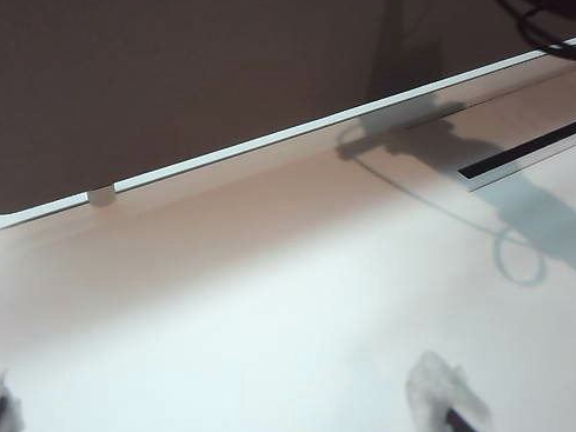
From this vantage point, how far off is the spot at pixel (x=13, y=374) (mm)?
345 millimeters, roughly.
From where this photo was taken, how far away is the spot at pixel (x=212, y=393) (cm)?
Approximately 34.8 centimeters.
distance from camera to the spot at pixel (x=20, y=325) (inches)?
Its depth is about 14.6 inches.
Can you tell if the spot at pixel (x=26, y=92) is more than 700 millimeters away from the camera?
No.
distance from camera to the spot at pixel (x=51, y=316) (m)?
About 0.379 meters from the camera.
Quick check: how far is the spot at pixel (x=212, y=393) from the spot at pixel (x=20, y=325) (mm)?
It's about 145 millimeters.
